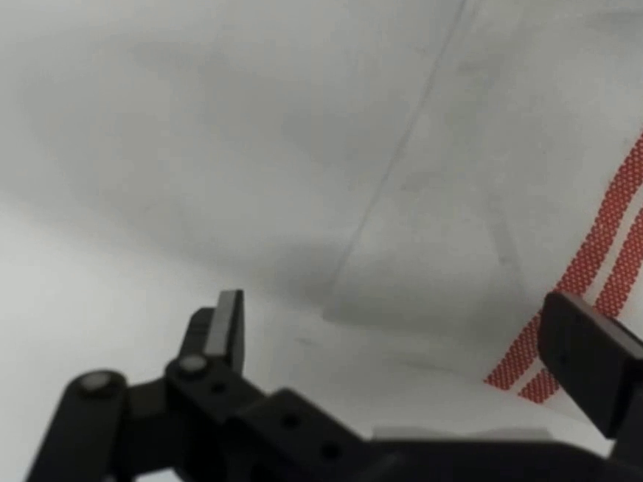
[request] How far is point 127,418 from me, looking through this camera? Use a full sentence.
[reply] Along the camera's viewing axis, point 127,418 is 0.103m out.
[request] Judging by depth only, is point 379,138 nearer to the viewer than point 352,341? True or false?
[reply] True
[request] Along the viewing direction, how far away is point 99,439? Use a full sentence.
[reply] From the lens, point 99,439 is about 0.090m away.
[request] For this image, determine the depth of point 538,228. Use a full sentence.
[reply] Along the camera's viewing axis, point 538,228 is 0.190m out.
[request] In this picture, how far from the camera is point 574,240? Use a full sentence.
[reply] Point 574,240 appears at a camera distance of 0.192m.
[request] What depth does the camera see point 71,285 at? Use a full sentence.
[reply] From the lens, point 71,285 is about 0.204m away.
